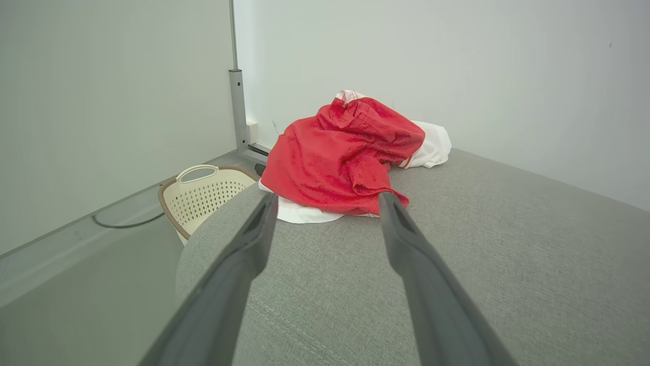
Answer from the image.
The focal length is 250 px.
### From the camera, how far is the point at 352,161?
About 0.322 meters from the camera.

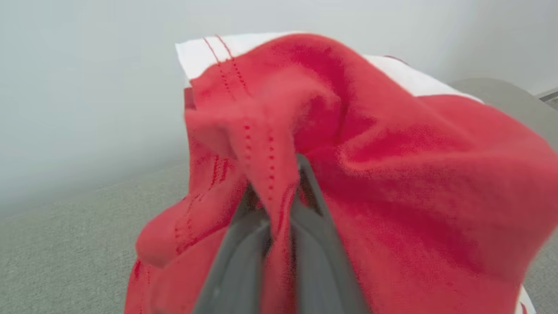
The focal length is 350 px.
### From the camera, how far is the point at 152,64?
About 0.447 meters from the camera.

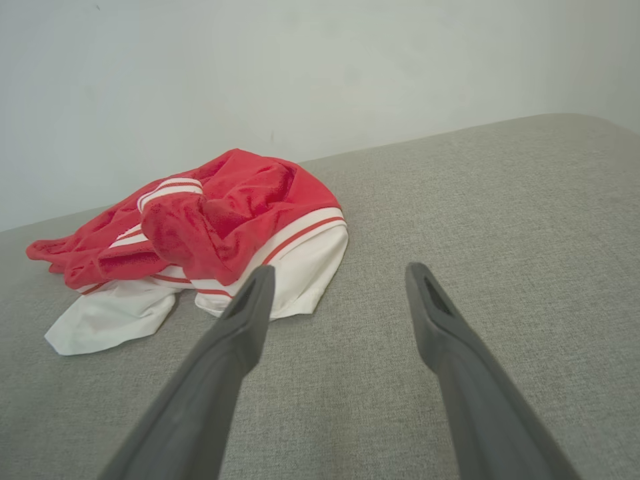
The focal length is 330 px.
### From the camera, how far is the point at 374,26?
About 0.517 meters from the camera.

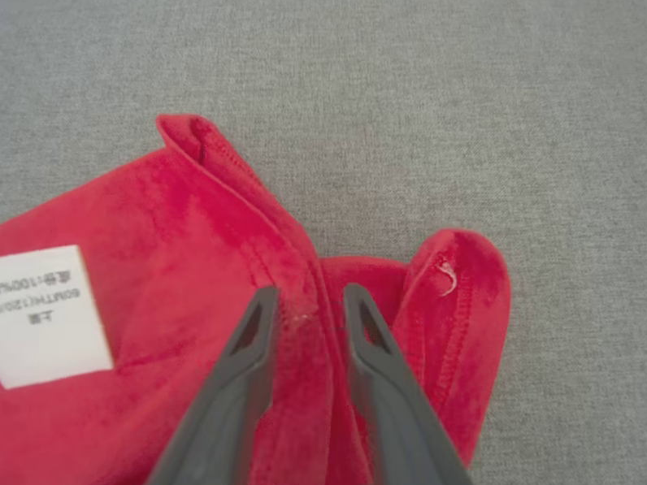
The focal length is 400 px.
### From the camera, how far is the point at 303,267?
About 0.130 meters from the camera.

